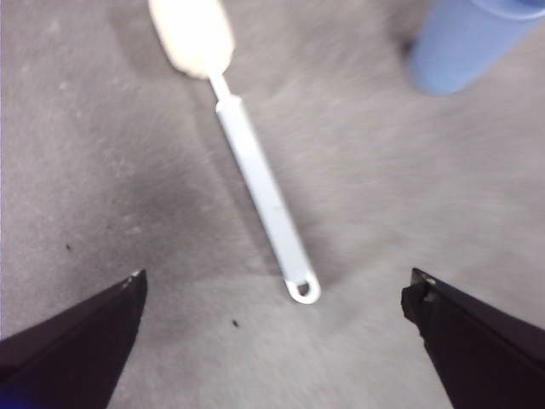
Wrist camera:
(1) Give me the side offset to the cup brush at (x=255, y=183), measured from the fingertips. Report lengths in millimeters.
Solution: left: 17 millimeters
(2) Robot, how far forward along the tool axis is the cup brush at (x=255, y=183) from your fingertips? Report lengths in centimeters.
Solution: approx. 16.1 centimeters
